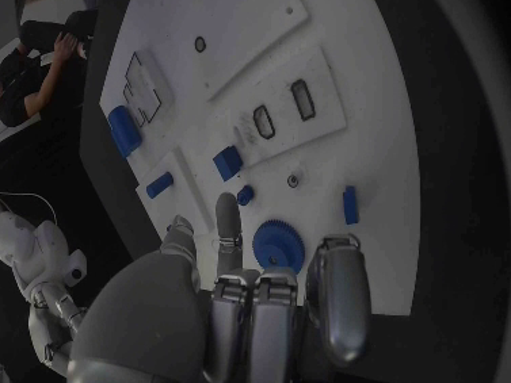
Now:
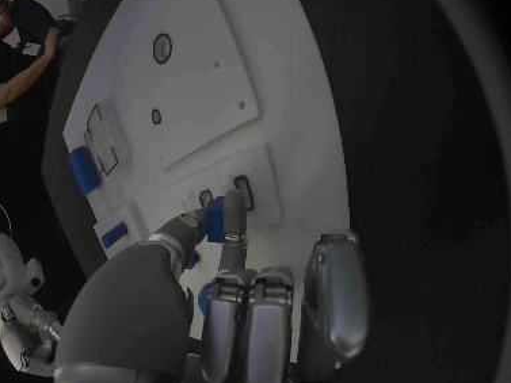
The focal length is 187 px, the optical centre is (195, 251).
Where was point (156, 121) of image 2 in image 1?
[200, 48]
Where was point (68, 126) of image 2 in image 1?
[105, 91]
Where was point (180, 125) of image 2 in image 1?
[227, 44]
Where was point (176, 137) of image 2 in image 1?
[224, 58]
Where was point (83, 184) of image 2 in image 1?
[124, 143]
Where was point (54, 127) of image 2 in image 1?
[91, 98]
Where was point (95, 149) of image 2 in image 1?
[135, 102]
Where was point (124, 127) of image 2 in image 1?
[164, 71]
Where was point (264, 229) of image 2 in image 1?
[327, 141]
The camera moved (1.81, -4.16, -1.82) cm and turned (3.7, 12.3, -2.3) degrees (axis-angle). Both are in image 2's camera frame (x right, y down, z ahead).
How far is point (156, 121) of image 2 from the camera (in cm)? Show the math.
Same point in image 1: (200, 48)
Lens distortion: too large to triangulate
Estimated depth ~ 15.8 cm
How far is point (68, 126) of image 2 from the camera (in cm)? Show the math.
Same point in image 1: (105, 91)
Lens distortion: too large to triangulate
Estimated depth ~ 26.6 cm
